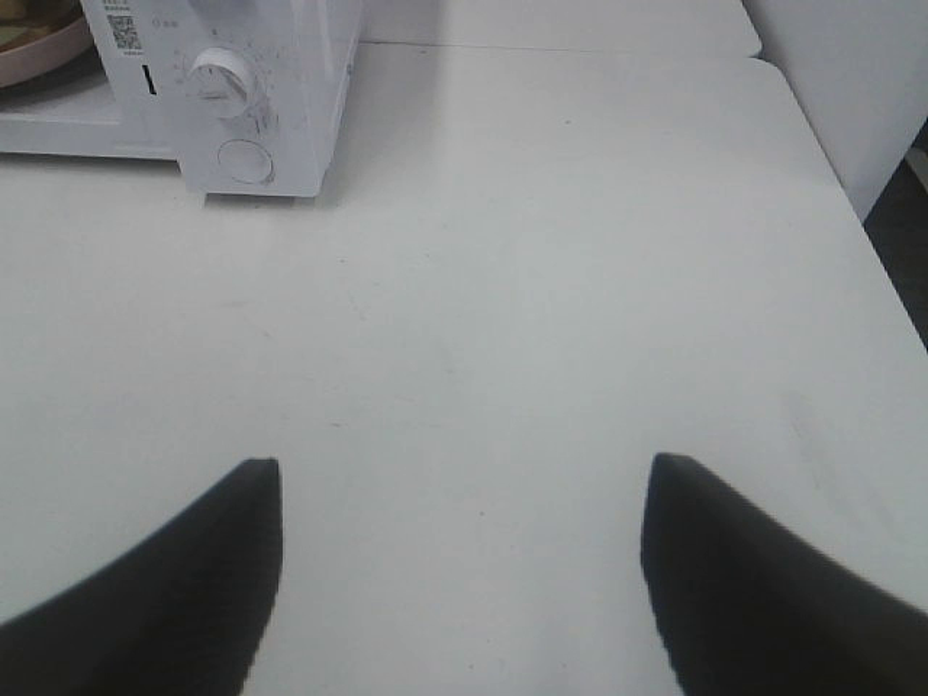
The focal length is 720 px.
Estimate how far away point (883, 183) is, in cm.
57.4
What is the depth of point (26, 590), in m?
0.349
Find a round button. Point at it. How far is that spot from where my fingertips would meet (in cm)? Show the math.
Where the fingertips would meet: at (464, 507), depth ≈ 12.0 cm
Round button: at (247, 160), depth ≈ 49.0 cm
Ahead = object depth − fingertip depth = 49.0 − 12.0 = 37.0 cm
Right of the fingertips ≈ -14.6 cm
Down from the fingertips ≈ -13.9 cm
Total distance = √(ahead² + right² + down²) = √(37.0² + (-14.6)² + (-13.9)²) = 42.1 cm
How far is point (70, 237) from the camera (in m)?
0.504
